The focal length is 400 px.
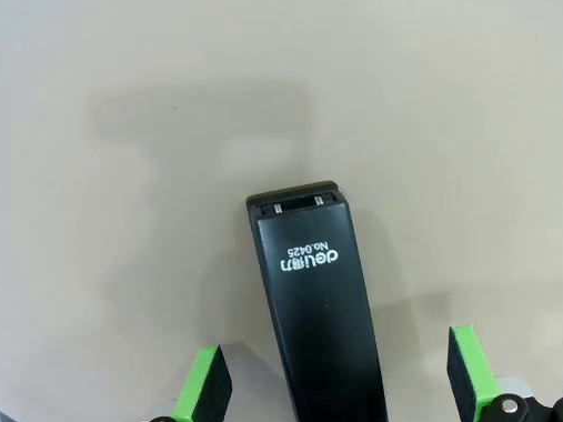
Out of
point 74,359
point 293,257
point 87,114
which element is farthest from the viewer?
point 74,359

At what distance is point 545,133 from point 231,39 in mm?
136

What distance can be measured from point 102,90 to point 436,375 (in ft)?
0.618

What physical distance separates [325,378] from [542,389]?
163 millimetres

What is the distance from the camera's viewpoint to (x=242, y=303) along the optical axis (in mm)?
154

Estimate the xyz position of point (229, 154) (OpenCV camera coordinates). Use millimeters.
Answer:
(-19, -20, 141)

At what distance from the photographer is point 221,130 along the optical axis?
139 millimetres

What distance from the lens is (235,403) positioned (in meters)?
0.165

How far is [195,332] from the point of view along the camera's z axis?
0.155 meters

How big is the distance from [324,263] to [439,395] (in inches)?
4.67

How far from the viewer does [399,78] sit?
0.140 metres

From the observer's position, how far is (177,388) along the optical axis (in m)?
0.161

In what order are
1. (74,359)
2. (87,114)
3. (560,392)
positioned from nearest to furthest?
(87,114)
(74,359)
(560,392)

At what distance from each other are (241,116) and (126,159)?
4.5 centimetres

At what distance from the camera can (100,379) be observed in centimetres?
15.7

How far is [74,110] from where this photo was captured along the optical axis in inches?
5.23

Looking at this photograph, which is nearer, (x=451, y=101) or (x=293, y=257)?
(x=293, y=257)

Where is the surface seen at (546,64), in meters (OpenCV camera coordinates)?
(0.115, -0.066, 0.142)

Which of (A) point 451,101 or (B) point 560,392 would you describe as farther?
(B) point 560,392

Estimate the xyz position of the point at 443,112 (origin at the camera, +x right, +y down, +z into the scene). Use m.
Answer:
(0.062, -0.038, 0.143)

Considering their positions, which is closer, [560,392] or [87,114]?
[87,114]

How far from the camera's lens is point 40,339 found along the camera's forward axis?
0.496 ft

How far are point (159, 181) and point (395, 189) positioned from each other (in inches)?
3.46
